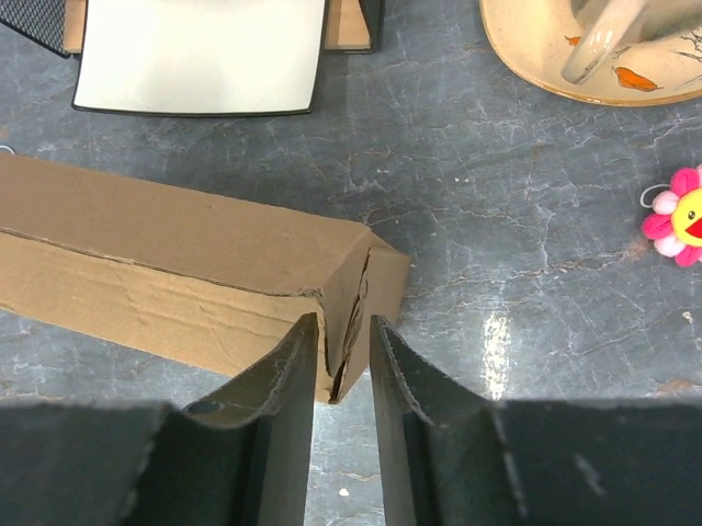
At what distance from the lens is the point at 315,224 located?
0.544 feet

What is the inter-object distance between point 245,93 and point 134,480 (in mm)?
340

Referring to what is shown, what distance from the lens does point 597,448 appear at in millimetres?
32

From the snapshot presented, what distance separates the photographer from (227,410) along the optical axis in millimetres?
72

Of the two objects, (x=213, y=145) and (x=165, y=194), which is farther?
(x=213, y=145)

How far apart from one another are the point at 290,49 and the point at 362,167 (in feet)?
0.337

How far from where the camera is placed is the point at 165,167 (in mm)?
382

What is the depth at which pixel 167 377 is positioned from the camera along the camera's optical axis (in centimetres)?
38.5

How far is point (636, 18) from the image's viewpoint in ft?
0.756

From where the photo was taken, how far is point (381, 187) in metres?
0.340

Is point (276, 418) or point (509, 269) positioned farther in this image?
point (509, 269)

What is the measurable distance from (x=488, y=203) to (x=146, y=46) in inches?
12.05

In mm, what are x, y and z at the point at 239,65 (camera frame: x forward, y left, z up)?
(334, 85, 156)

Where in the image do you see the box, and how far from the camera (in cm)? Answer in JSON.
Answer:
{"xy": [165, 253], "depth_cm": 15.3}

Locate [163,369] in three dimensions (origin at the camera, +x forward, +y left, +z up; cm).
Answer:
(38.5, 16.7, -9.6)

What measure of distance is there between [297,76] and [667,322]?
0.318 m

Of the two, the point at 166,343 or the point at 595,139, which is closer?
the point at 166,343

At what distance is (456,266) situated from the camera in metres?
0.328
